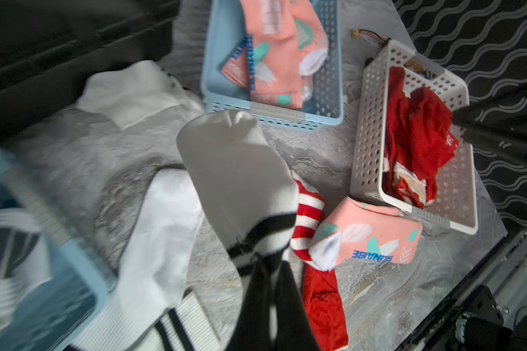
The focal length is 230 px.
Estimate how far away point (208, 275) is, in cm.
30.9
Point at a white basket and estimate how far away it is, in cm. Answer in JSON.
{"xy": [451, 210], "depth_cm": 42.2}
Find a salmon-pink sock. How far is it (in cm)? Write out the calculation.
Pixel: (274, 78)
Endpoints: (246, 46), (297, 38)
Size in the image = sqrt((297 - 246)**2 + (46 - 38)**2) = 52 px
Physical size ~ 8.3 cm
Depth = focal length * physical size / size in the image = 230 * 8.3 / 52 = 36.7 cm
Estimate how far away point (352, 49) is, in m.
0.515
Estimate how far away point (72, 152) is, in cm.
29.3
